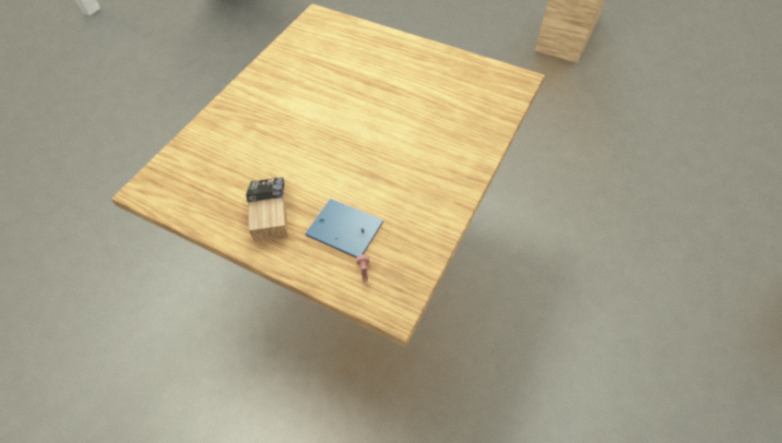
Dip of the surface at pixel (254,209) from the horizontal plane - 0°
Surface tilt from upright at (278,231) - 1°
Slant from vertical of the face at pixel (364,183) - 90°
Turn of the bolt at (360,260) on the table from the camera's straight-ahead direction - 7°
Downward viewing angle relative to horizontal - 55°
